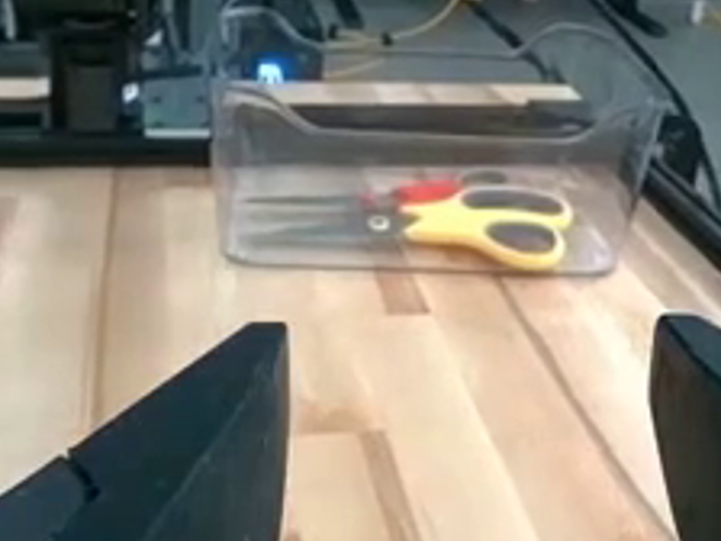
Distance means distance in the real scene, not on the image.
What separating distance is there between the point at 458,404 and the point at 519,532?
3.41 inches

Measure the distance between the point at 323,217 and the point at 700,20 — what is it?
4.385m

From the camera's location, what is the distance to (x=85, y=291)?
558 mm

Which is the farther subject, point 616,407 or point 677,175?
point 677,175

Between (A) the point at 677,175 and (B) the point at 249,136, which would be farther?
(A) the point at 677,175

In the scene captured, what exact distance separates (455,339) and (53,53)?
1.093ft

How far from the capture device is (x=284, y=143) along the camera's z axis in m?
0.564

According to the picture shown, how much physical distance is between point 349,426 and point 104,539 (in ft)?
1.332

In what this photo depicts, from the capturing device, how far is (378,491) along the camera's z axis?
0.429 meters

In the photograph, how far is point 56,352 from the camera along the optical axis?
1.655ft

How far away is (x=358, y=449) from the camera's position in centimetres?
45.4

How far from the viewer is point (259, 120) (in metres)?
0.558

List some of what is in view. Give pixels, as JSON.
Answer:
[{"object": "clear bin", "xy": [416, 117]}]

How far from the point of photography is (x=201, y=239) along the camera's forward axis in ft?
2.033

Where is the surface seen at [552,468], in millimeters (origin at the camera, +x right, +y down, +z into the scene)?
(81, 83, 446)

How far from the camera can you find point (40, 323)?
1.729 ft

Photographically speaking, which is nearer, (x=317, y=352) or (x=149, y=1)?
(x=317, y=352)

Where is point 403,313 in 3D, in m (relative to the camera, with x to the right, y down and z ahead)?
(0.023, 0.022, 0.556)
